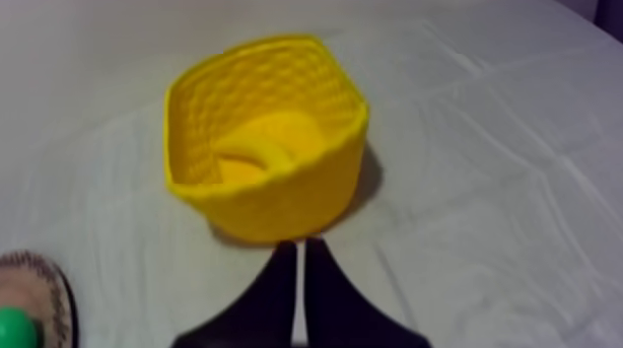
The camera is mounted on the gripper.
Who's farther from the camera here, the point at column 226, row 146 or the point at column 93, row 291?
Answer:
the point at column 226, row 146
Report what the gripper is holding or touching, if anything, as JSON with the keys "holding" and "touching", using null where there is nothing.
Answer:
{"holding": null, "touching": null}
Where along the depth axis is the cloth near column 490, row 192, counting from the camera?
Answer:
36.8 cm
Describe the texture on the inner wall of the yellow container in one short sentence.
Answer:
It has a woven-looking, bumpy pattern.
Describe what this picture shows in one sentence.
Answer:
A dark gripper points toward a yellow basket with a yellow curved object inside, standing on a pale creased covering, with part of a round item holding something green at the lower left.
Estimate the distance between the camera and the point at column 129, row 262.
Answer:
38.9 cm
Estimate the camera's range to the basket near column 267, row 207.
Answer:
31.1 cm
